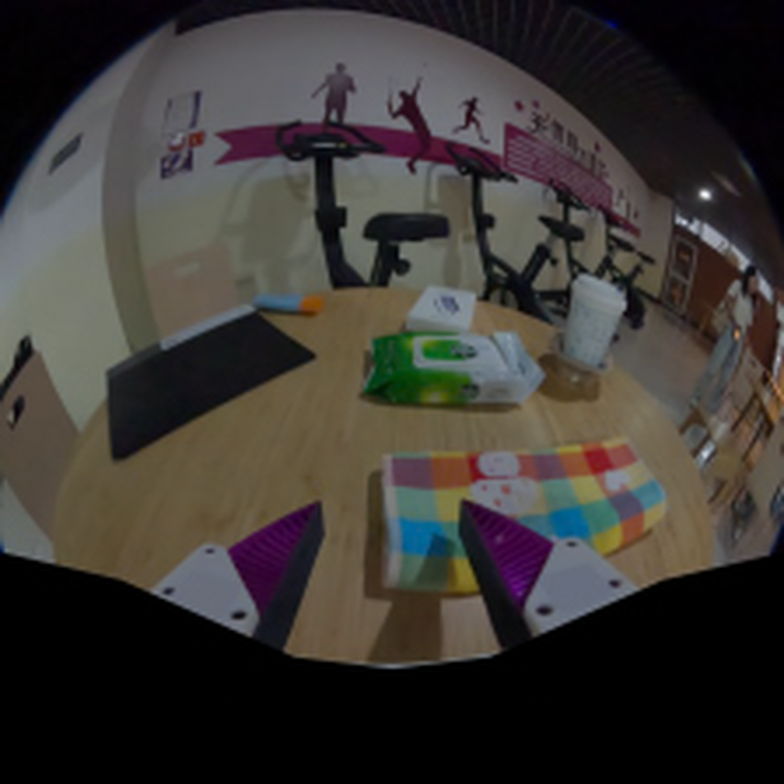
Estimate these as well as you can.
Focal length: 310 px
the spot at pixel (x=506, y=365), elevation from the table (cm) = 4.1
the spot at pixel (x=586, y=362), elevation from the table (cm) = 4.0
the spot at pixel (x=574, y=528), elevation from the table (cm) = 1.7
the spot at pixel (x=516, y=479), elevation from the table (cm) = 1.7
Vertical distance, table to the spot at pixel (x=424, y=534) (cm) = 2.0
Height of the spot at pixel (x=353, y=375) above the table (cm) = 0.0
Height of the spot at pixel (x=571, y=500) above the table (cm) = 1.7
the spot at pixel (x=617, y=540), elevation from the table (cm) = 1.7
